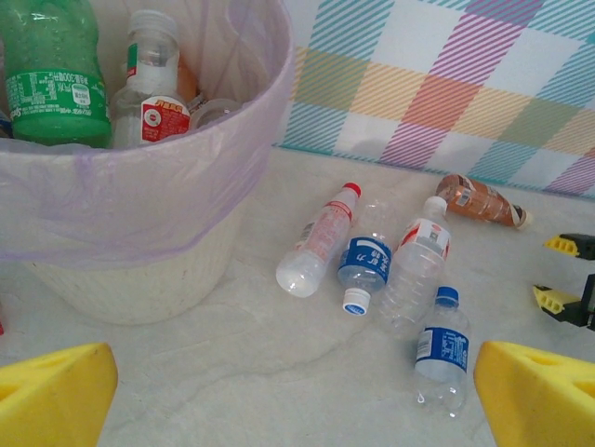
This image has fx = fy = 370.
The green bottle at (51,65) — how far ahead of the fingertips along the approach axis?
Around 19.3 cm forward.

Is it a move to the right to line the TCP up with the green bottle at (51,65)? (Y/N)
N

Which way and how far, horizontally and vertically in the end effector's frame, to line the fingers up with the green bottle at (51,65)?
It's 15.9 cm left and 6.2 cm up in the gripper's frame.

